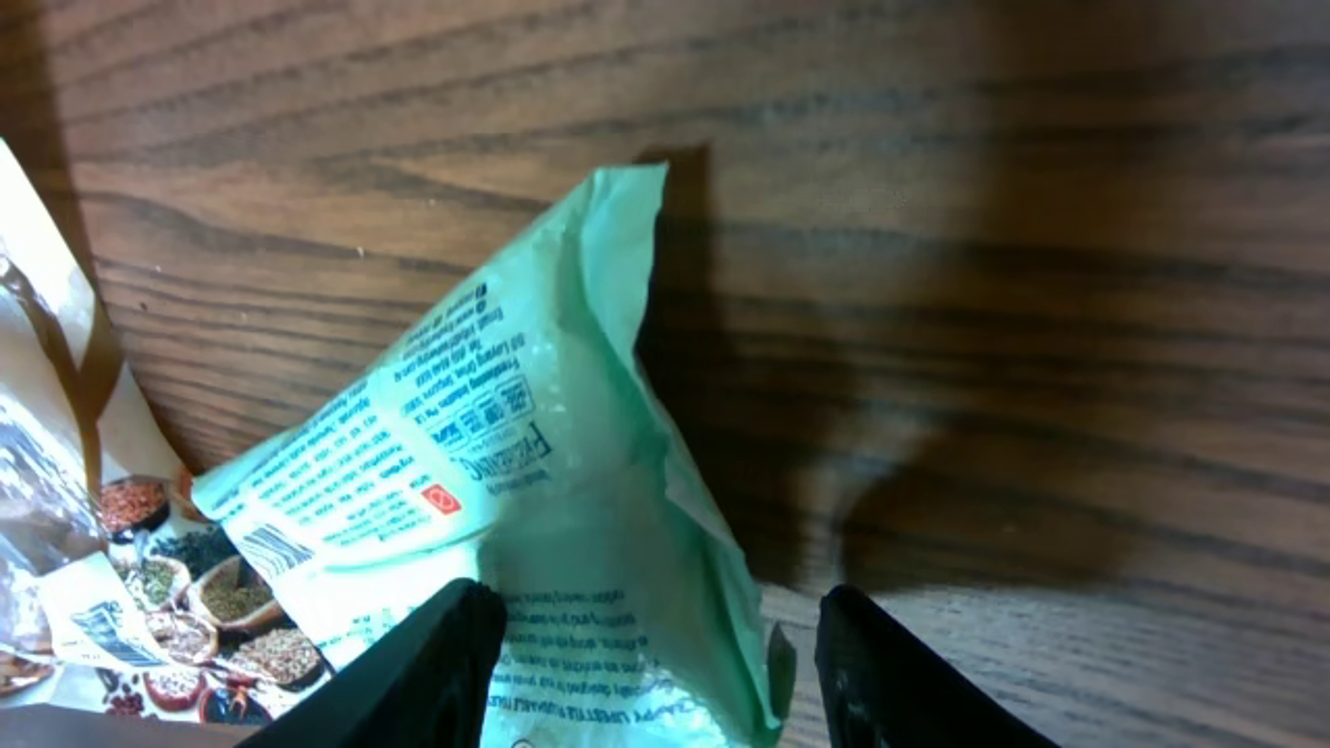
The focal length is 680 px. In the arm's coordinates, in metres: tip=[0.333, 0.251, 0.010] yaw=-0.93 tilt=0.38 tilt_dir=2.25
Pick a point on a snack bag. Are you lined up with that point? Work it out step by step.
Snack bag: pixel (491, 468)
Where the gripper would land: (658, 618)
Error right in the picture ≈ -0.022 m
Error up in the picture ≈ 0.022 m
Picture right, in the arm's axes = (cos(yaw), sin(yaw)) = (cos(-0.93), sin(-0.93)) = (0.598, -0.802)
Picture up, in the arm's axes = (-sin(yaw), cos(yaw)) = (0.802, 0.598)
Move = error right * picture right + error up * picture up = -0.022 * (0.598, -0.802) + 0.022 * (0.802, 0.598) = (0.004, 0.031) m
Target = tip + move = (0.333, 0.251) + (0.004, 0.031) = (0.337, 0.282) m
Length of the move = sqrt(0.004^2 + 0.031^2) = 0.031 m
Lined up (within 0.02 m)? 0.031 >= 0.02, so no
